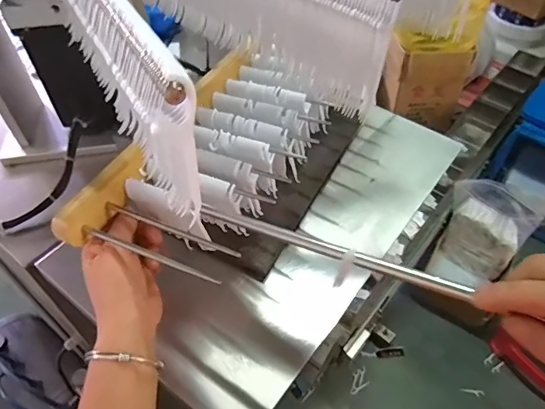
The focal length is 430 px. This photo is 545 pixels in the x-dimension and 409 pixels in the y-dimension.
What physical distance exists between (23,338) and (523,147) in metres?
1.682

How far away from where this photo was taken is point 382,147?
59.0 cm

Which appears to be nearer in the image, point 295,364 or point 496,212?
point 295,364

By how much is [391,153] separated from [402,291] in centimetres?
109.1

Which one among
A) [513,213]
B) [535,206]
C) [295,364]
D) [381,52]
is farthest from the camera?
[535,206]

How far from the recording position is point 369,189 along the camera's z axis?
0.541 meters

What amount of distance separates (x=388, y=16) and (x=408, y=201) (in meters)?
0.360

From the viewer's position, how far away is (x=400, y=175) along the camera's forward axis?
1.838 feet

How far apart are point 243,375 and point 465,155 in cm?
139.8

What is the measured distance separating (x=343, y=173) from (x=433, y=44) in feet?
3.764

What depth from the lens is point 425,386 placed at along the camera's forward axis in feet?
4.566

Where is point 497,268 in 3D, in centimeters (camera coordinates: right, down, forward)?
(75.5, 21.3, 145.6)

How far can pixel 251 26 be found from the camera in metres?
0.265

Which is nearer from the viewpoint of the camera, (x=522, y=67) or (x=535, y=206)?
(x=535, y=206)

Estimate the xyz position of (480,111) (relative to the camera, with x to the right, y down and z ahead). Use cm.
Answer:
(80.3, -35.8, 167.5)

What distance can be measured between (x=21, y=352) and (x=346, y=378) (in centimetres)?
93.8

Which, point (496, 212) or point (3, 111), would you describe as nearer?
point (3, 111)

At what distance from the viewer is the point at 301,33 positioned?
0.238 m

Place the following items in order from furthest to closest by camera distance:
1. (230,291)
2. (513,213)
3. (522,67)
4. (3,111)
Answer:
1. (522,67)
2. (513,213)
3. (3,111)
4. (230,291)

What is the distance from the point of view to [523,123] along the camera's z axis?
5.023ft

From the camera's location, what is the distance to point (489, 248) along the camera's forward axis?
1.411 meters

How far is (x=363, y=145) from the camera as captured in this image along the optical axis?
0.589 metres

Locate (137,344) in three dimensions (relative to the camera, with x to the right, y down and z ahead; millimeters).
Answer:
(-107, 111, 342)
